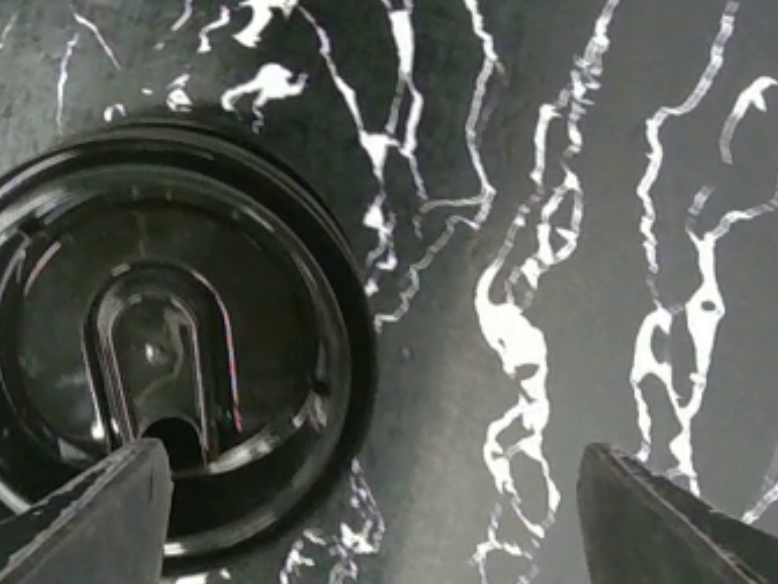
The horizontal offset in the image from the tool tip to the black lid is 0.046 metres to the left.
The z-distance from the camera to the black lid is 0.187 metres.
